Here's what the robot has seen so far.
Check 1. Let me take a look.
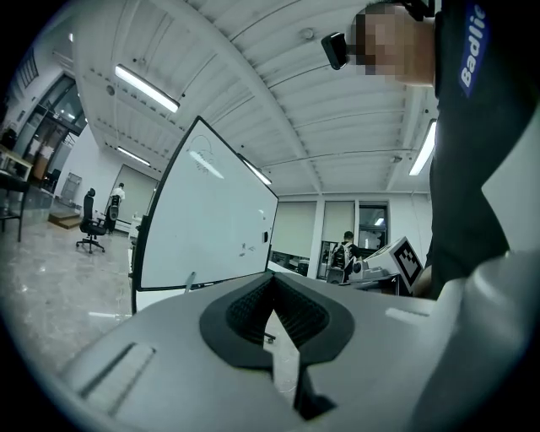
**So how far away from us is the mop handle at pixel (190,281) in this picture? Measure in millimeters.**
Its depth is about 556 millimetres.

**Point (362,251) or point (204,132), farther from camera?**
That would be point (362,251).

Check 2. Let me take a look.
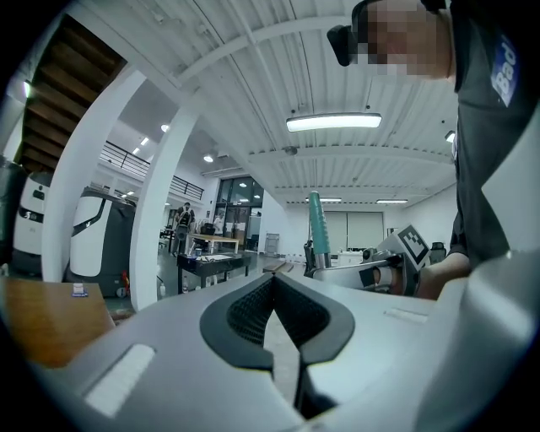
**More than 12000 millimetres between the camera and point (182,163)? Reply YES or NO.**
NO

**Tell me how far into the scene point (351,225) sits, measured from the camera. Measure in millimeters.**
I'd estimate 4203 millimetres.

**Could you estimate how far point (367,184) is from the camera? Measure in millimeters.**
Somewhere near 3217 millimetres.

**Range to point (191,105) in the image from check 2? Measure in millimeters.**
Approximately 1095 millimetres.

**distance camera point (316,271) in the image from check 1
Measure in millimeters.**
2941 millimetres or so.

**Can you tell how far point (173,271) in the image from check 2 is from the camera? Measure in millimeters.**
Roughly 1969 millimetres.

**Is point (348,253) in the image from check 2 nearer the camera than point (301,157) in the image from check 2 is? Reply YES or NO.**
NO

